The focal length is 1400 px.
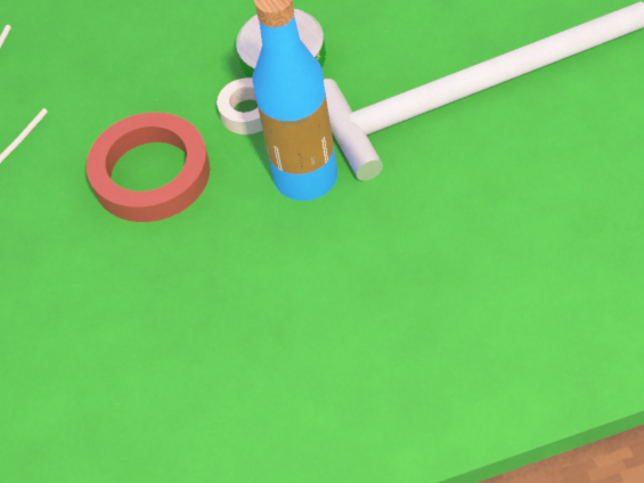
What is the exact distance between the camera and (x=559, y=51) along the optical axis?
1.333 metres

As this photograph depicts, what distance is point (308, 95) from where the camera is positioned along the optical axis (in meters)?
1.175

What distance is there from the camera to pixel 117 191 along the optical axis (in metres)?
1.283

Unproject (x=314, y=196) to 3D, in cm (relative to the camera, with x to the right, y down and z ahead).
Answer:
(-0.7, -4.1, 128.4)

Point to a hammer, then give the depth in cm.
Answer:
[465, 84], 131.8 cm

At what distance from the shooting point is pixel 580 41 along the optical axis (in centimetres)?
133.6

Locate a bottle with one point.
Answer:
(292,101)

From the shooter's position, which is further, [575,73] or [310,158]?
[575,73]

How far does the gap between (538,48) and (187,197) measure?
0.363 meters

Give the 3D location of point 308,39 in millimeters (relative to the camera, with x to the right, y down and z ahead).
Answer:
(-13, -196, 1353)

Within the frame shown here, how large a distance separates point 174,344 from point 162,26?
1.240ft

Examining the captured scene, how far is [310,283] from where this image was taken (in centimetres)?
123.4

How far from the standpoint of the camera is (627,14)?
1.344 meters

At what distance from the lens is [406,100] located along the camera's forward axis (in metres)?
1.310

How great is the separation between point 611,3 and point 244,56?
1.219 ft

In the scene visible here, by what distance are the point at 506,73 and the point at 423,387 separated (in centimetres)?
33.9

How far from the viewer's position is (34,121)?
136.7cm
